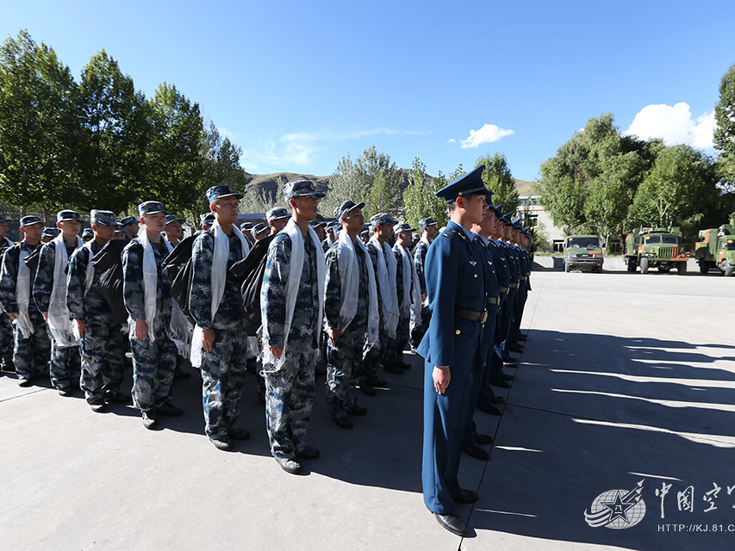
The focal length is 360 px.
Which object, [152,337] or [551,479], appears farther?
[152,337]

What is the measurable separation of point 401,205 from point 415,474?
45.4m

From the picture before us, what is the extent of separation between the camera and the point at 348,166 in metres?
45.9

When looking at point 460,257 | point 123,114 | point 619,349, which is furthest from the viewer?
point 123,114

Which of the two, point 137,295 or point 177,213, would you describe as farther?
point 177,213

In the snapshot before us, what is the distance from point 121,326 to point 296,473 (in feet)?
9.18

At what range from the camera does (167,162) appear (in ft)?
72.9

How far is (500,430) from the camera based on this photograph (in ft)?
11.7

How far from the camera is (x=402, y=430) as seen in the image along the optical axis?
352 cm

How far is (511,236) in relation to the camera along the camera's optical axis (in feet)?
21.9

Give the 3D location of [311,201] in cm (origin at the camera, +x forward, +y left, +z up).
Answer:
(291, 46, 60)

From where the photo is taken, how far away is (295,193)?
291 centimetres

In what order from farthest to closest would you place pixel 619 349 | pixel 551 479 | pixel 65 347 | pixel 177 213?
pixel 177 213 > pixel 619 349 > pixel 65 347 > pixel 551 479

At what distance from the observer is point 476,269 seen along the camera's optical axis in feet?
7.79

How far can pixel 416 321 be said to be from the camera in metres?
5.39

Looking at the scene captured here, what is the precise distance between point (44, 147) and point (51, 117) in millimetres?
1557

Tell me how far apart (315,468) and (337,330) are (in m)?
1.29

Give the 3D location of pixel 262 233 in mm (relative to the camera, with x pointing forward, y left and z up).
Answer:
(5772, 1707, 675)

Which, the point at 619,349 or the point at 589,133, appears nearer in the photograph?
the point at 619,349

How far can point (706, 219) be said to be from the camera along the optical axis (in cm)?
3380

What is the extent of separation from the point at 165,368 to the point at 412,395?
2.82 m

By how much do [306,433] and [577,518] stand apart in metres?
2.14

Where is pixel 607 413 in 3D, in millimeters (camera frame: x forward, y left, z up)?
(4000, -2570, -1485)
